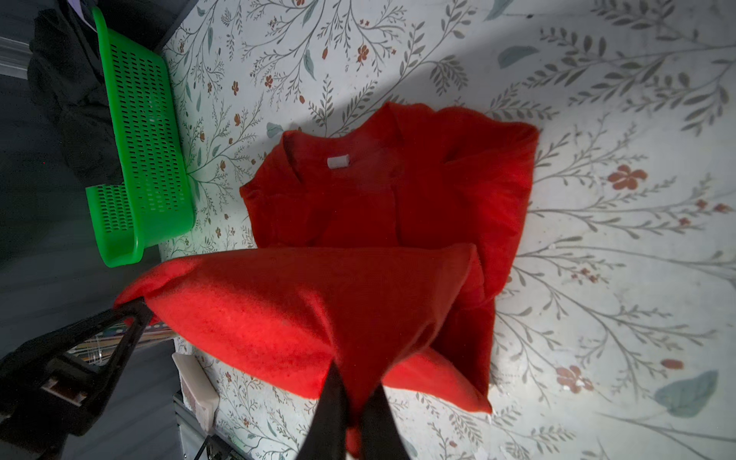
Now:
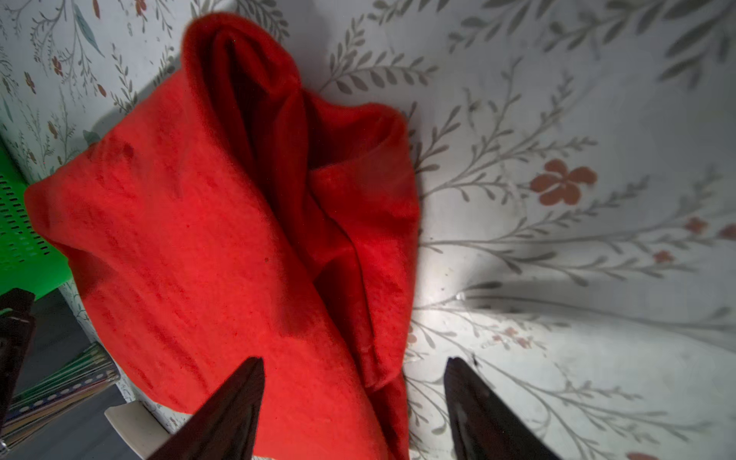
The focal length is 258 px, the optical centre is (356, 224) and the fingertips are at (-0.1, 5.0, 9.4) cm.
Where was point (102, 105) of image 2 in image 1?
[296, 108]
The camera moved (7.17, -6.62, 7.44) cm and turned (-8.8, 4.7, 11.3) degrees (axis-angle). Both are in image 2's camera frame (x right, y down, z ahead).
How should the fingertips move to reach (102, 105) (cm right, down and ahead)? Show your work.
Same point in image 1: (296, 108)
Lens distortion: small
With the camera's turn undone = (296, 108) rotated by (8.8, -4.7, -11.3) degrees = (239, 71)
Parallax in x = 239 - 102 = 137 px
Pixels from centre = 239 - 356 = -117 px
Depth = (focal length * move right - pixels from centre * move ahead) / parallax = (258 * 7.17 - (-117) * 7.44) / 137 = (1849.86 - (-870.48)) / 137 = 2720.34 / 137 = 19.9 cm
Right of the camera ~ -19.6 cm
Down from the camera ~ -8.7 cm
Offset = (right, down, depth) - fingertips = (-19.6, -8.7, 19.9) - (-0.1, 5.0, 9.4) = (-19.5, -13.7, 10.5) cm
Between the fingers? no
